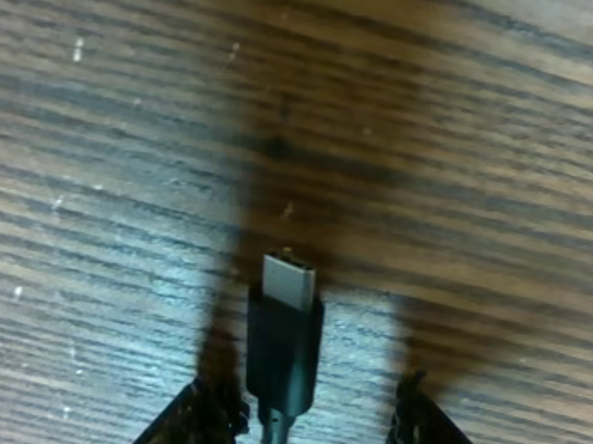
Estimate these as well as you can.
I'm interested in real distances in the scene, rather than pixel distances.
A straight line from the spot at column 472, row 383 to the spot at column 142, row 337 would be 57 millimetres long.
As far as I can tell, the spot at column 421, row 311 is 89 millimetres from the camera.
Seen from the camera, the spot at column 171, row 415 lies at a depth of 77 millimetres.
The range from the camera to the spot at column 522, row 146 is 75 millimetres.
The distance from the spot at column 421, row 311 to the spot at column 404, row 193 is 21 millimetres.
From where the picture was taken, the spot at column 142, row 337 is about 96 millimetres away.
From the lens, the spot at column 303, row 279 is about 85 millimetres away.
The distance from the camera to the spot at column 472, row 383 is 95 millimetres.
